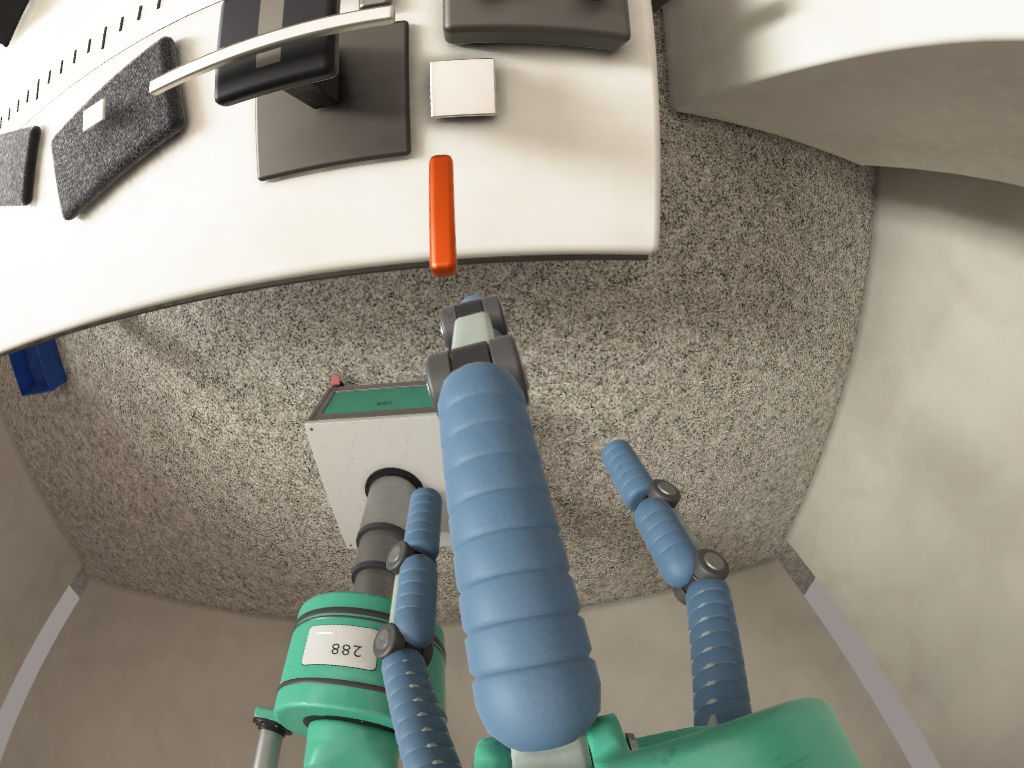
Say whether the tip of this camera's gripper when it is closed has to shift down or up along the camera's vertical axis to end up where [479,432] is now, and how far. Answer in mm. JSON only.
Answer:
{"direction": "up", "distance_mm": 17}

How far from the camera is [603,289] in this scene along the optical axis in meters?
1.370

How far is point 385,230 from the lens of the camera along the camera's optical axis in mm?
540

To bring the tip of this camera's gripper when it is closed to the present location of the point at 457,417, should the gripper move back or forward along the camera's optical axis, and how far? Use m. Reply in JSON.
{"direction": "back", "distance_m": 0.111}

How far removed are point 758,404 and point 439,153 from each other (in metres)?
1.767

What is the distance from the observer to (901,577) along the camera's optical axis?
1182 millimetres

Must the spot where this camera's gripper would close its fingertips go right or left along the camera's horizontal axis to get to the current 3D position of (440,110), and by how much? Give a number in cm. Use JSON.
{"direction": "left", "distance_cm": 9.6}

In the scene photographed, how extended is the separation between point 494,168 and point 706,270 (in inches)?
45.31

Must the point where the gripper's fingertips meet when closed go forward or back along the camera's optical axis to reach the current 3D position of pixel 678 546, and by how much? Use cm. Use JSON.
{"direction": "back", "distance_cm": 4.8}

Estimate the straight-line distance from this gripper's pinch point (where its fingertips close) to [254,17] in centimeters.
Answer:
47.7

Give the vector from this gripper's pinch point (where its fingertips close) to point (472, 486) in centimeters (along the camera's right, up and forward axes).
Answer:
(-0.5, 1.0, -12.0)

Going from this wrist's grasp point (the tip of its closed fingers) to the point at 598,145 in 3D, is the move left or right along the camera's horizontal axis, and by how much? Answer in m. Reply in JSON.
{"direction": "right", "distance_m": 0.128}

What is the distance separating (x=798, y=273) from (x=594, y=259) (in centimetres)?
137.8

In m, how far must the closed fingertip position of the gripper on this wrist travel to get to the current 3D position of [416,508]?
0.054

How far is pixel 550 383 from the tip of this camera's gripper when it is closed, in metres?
1.332

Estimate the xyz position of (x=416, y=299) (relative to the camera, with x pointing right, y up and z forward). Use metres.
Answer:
(-0.320, 0.283, 1.314)

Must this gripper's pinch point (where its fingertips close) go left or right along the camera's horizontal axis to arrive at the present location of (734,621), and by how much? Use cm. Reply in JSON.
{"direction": "right", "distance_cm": 6.9}

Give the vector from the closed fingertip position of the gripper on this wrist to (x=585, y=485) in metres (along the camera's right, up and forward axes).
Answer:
(0.323, -0.421, 1.550)

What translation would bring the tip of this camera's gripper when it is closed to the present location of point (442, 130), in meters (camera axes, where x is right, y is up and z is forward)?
(-0.097, 0.381, 0.315)

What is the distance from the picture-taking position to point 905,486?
125.6cm
